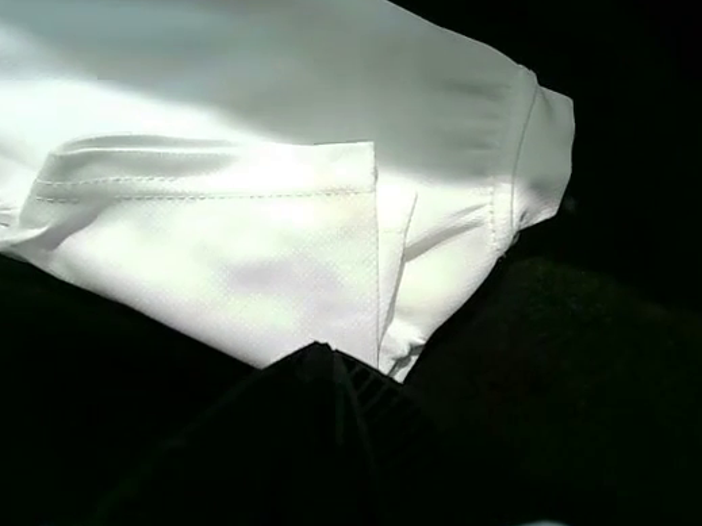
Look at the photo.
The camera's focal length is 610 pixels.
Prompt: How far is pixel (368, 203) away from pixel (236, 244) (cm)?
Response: It comes to 4.7 centimeters.

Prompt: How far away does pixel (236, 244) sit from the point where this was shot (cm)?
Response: Pixel (236, 244) sits about 20.7 centimeters away.

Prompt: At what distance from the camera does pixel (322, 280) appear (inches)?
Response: It's about 8.1 inches away.

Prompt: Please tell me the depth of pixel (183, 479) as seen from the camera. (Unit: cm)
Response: Roughly 9.2 centimeters.

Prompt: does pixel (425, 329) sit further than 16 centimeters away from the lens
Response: Yes.

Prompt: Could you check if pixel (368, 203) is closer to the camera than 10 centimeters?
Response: No.

